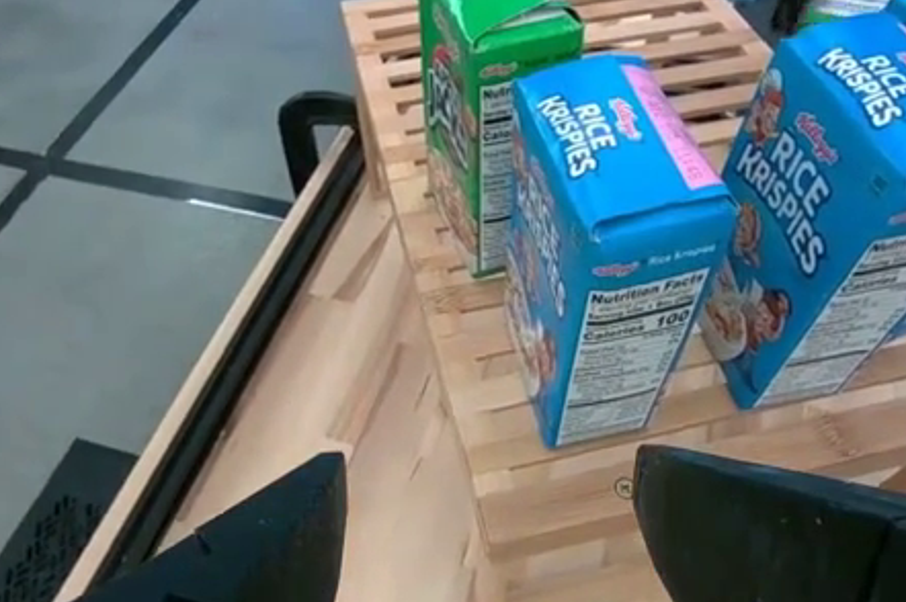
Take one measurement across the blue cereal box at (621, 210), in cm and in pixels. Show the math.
Real span ≈ 12.8 cm
Opposite edges: (615, 430), (626, 56)
Apparent span = √((626 - 615)² + (430 - 56)²) = 374 px
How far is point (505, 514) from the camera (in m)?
0.249
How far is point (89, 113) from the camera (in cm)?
202.3
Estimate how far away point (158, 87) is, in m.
2.091
